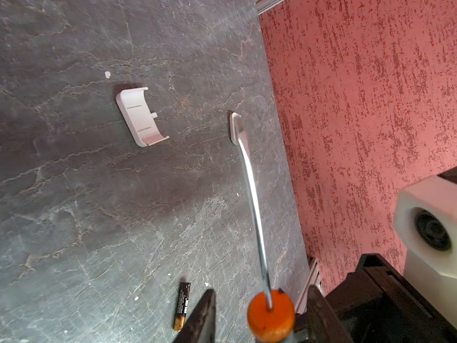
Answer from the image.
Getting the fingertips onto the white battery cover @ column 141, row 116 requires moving 124 millimetres left, 29 millimetres up and 179 millimetres forward.
